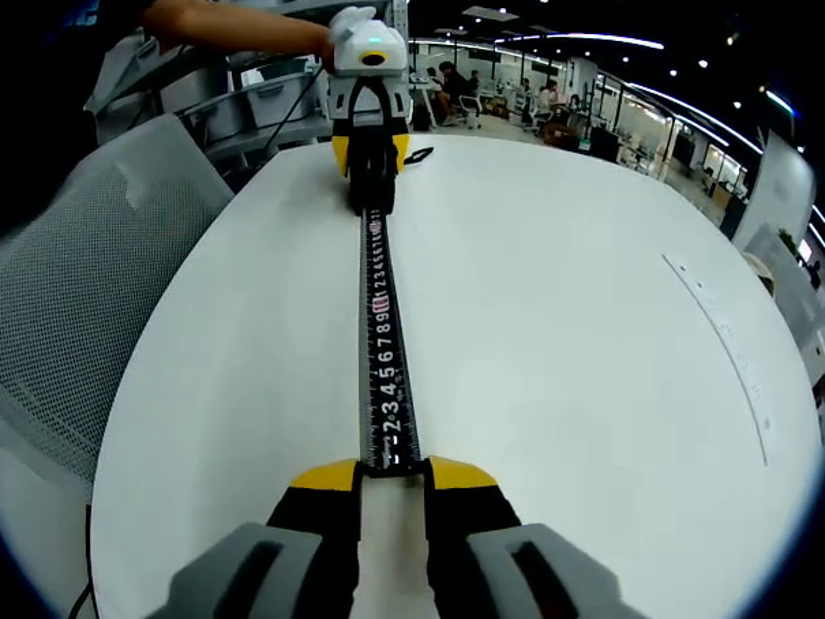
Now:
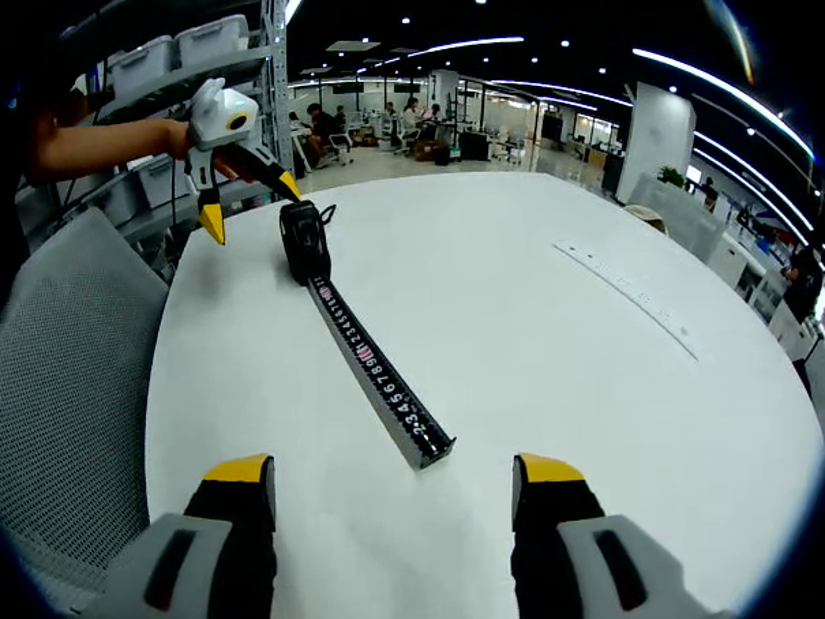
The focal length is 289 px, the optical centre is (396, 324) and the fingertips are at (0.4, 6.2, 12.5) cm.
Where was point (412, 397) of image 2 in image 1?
[405, 379]
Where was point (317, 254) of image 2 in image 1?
[379, 180]
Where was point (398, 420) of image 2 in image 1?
[372, 403]
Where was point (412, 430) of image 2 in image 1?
[382, 423]
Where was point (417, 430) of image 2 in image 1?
[389, 425]
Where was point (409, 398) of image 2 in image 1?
[401, 379]
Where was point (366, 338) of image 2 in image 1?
[390, 286]
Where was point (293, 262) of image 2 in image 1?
[353, 187]
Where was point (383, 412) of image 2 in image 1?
[364, 385]
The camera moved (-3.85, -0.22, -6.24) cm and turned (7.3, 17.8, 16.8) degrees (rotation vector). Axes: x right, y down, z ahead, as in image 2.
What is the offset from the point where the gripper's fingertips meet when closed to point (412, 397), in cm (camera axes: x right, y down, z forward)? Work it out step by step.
Same point in image 1: (405, 379)
Lens distortion: small
Without the rotation = (405, 379) rotated by (-7.3, -17.8, -16.8) degrees = (336, 429)
Shift in x = 336 - 412 = -76 px
Pixels from centre = 336 - 396 = -60 px
Depth = (focal length · move right - pixels from centre · move ahead) / shift = (289 · (-3.85) - (-60) · (-6.24)) / (-76) = (-1112.65 - 374.4) / (-76) = -1487.05 / (-76) = 19.6 cm
Right of the camera = (x - centre x) · depth / focal length = (412 - 396) · 19.6 / 289 = 1.1 cm
Down from the camera = (y - centre y) · depth / focal length = (397 - 324) · 19.6 / 289 = 5.0 cm
Offset = (right, down, depth) - fingertips = (1.1, 5.0, 19.6) - (0.4, 6.2, 12.5) = (0.7, -1.2, 7.1) cm
Would the fingertips close on that exact spot? no
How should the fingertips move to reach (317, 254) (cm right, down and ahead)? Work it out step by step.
Same point in image 1: (379, 180)
Lens distortion: small
Without the rotation = (379, 180) rotated by (-7.3, -17.8, -16.8) degrees = (250, 237)
Shift in x = 250 - 317 = -67 px
Pixels from centre = 250 - 396 = -146 px
Depth = (focal length · move right - pixels from centre · move ahead) / shift = (289 · (-3.85) - (-146) · (-6.24)) / (-67) = (-1112.65 - 911.04) / (-67) = -2023.69 / (-67) = 30.2 cm
Right of the camera ≈ -8.7 cm
Down from the camera ≈ -7.7 cm
Offset = (right, down, depth) - fingertips = (-8.7, -7.7, 30.2) - (0.4, 6.2, 12.5) = (-9.1, -13.9, 17.7) cm
Would the fingertips close on that exact spot? no
